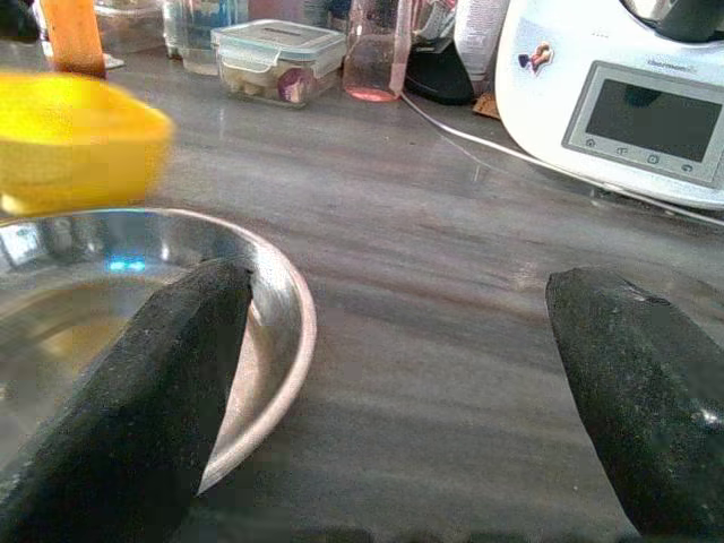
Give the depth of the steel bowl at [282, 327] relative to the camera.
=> approximately 189 millimeters
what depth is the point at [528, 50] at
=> approximately 410 millimeters
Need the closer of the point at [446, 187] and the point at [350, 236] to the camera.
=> the point at [350, 236]
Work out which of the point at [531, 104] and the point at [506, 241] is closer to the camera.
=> the point at [506, 241]
